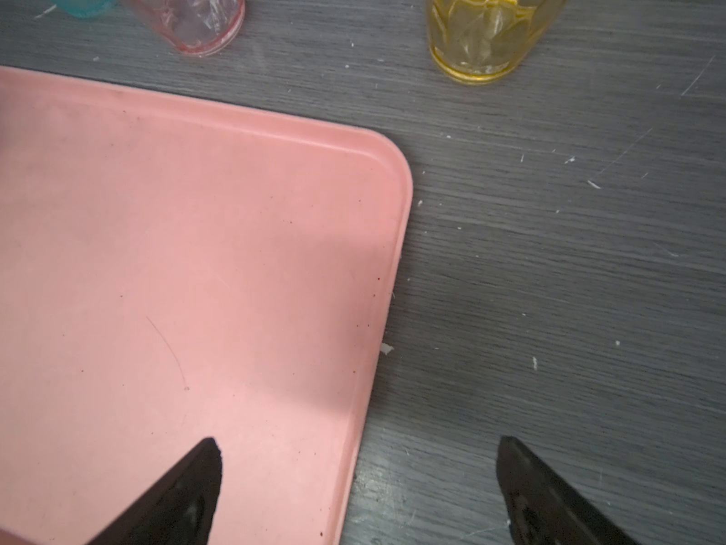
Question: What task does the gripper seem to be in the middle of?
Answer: It isn't clear, but the open, empty gripper may be about to move cups onto or around the tray.

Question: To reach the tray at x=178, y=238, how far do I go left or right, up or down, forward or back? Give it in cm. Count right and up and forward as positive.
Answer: [-11.2, +2.1, +12.0]

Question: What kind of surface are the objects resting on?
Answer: A dark grey wood-grain surface

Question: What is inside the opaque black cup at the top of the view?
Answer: No black cup; it's see-through yellow.

